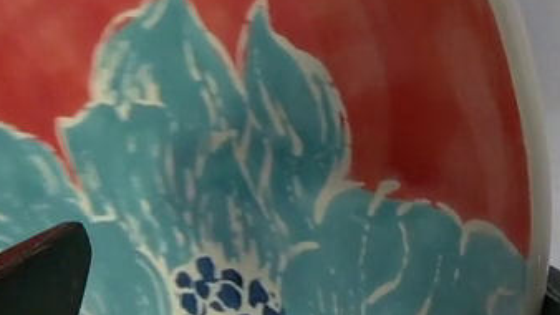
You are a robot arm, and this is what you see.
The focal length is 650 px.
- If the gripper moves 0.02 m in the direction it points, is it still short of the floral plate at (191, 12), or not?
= Yes
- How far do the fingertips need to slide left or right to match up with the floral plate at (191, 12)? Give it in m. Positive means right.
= -0.018
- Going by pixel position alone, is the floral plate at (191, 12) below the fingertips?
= No
